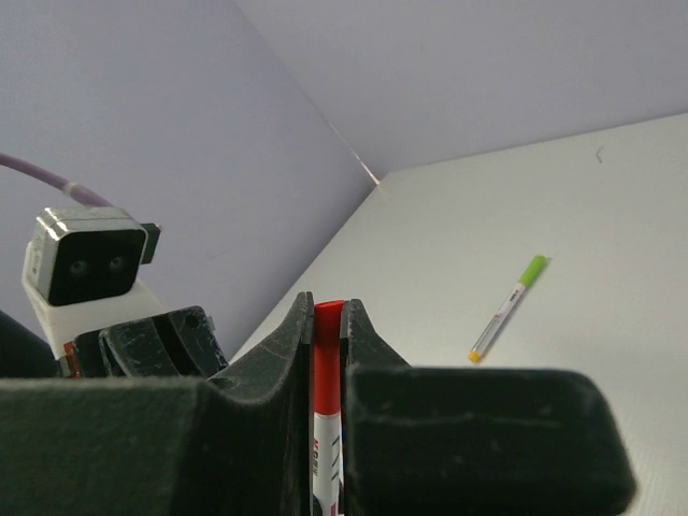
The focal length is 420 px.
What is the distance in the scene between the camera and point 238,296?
82.1cm

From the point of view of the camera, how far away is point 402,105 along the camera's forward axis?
2.510 ft

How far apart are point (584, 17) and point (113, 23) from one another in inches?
27.63

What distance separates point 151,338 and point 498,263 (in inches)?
16.19

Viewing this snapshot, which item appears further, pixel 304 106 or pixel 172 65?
pixel 304 106

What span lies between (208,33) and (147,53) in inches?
4.69

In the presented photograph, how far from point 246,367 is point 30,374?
0.206m

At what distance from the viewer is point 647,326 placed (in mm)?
341

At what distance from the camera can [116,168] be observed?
0.700 m

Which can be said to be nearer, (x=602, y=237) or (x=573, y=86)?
(x=602, y=237)

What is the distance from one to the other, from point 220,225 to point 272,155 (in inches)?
7.03

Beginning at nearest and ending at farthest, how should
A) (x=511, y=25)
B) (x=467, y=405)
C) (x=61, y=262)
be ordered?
(x=467, y=405) < (x=61, y=262) < (x=511, y=25)

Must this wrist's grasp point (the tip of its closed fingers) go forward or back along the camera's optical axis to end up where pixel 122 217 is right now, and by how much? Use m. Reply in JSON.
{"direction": "forward", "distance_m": 0.060}

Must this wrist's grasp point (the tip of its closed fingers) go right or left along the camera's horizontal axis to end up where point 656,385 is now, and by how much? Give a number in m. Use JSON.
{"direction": "right", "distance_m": 0.226}

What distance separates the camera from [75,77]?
2.170 ft

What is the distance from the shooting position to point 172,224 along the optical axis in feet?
2.469

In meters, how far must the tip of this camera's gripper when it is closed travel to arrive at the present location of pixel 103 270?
0.127

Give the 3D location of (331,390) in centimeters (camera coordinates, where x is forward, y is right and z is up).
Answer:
(13.6, -0.7, -4.4)

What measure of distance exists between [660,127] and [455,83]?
0.287 m

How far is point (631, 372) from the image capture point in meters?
0.323

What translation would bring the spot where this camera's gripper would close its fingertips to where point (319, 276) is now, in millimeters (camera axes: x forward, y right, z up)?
(636, -57, -24)

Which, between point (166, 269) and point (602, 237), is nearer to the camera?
point (602, 237)

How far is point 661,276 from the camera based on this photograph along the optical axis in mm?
364

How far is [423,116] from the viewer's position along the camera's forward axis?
75.6cm

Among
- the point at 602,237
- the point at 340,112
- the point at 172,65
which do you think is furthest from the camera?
the point at 340,112

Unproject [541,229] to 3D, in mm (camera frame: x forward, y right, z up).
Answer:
(504, 226, 30)

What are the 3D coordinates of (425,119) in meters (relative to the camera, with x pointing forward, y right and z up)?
(0.759, 0.131, 0.243)
